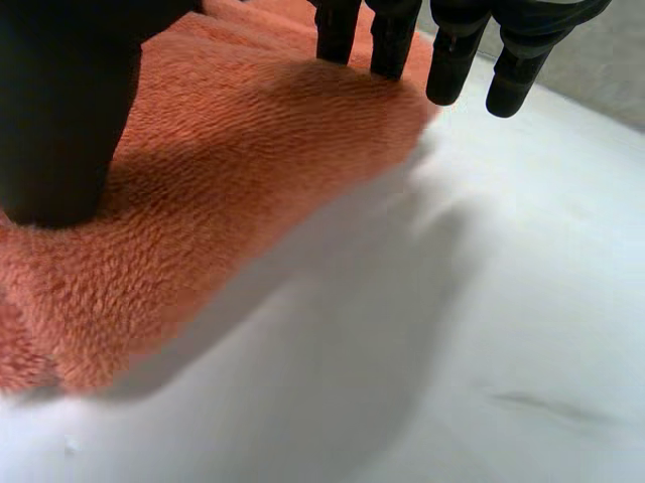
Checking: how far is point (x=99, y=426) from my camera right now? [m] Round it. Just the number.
0.10
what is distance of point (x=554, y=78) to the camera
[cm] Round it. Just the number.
53
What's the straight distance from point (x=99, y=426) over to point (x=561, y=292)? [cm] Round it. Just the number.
19
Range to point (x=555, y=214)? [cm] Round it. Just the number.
24
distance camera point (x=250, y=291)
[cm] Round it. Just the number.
14
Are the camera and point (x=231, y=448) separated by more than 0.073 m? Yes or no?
yes
